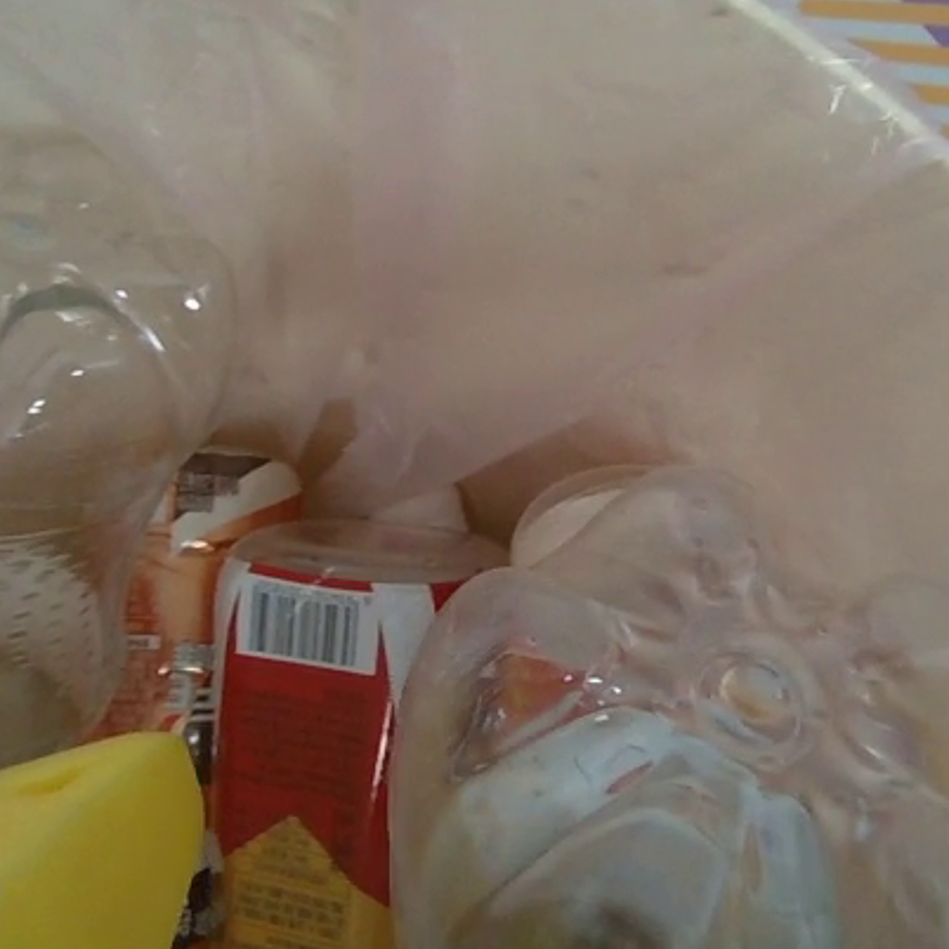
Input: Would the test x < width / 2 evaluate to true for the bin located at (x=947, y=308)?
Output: No
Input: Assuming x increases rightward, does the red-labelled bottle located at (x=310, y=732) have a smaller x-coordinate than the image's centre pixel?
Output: Yes
